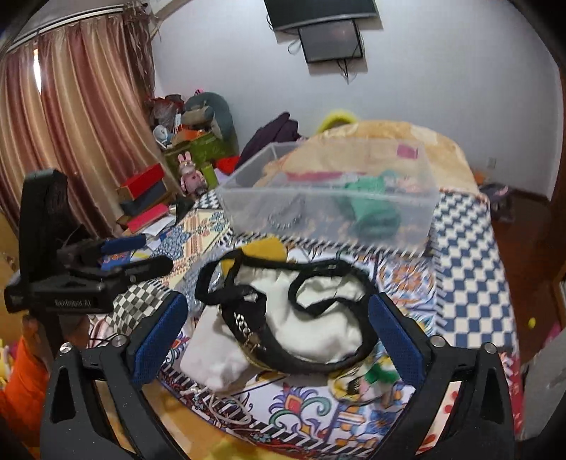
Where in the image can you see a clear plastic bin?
(329,198)

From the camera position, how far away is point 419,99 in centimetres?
103.6

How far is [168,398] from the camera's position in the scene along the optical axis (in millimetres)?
155

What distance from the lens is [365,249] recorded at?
23.0 cm

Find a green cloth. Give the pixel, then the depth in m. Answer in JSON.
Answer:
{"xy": [371, 205], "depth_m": 0.189}

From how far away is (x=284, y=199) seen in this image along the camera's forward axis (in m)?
0.23

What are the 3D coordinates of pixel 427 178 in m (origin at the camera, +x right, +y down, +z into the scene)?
(0.170, -0.063, 0.198)

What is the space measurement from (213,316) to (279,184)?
0.888 feet

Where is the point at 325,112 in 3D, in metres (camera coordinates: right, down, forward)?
(0.365, -0.900, 1.408)

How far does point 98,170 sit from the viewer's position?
1222 mm

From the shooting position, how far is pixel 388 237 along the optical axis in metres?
0.21

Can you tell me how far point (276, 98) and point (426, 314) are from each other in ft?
5.69

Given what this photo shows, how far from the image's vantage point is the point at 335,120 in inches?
55.35

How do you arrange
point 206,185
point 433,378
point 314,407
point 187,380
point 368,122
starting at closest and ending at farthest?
point 433,378 → point 314,407 → point 187,380 → point 368,122 → point 206,185

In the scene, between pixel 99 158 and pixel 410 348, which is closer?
pixel 410 348

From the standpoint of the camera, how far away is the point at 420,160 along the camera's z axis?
0.24m

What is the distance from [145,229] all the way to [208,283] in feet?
2.87

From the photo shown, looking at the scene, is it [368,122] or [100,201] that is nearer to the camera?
[368,122]

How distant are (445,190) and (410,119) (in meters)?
1.35

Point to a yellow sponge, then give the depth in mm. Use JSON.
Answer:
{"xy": [265, 249], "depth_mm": 212}
